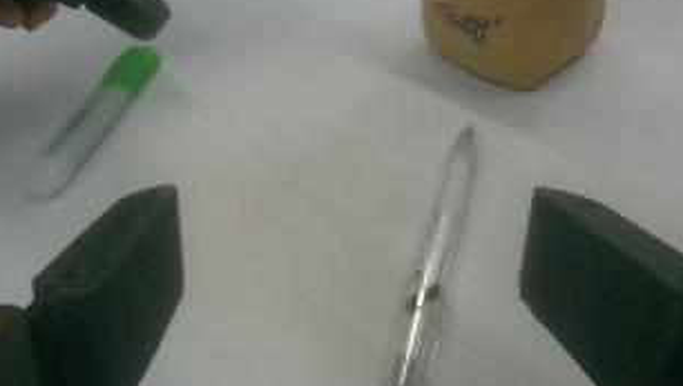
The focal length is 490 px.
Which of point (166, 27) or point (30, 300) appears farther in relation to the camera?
point (166, 27)

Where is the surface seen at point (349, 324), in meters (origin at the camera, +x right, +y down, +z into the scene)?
(0.003, 0.049, 0.181)

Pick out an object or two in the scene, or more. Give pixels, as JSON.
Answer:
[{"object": "clear pen", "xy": [434, 271]}]

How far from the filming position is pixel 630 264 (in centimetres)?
7.6

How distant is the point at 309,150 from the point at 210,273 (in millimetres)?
76

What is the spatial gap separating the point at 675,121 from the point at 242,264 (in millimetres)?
193

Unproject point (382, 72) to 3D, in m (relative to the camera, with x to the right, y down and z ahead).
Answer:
(0.022, -0.066, 0.267)

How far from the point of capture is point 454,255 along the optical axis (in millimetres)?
191

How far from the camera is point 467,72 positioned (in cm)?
25.5

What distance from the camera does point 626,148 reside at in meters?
0.21

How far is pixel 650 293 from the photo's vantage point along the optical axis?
0.07m

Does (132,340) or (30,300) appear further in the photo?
(30,300)

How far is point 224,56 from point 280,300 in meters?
0.18

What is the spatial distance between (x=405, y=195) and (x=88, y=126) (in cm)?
18.4

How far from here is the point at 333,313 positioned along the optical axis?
185 mm

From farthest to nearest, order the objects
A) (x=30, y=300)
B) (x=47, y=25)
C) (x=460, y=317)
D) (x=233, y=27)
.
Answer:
(x=47, y=25) → (x=233, y=27) → (x=30, y=300) → (x=460, y=317)

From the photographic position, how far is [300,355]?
0.18m

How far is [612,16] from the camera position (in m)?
0.26
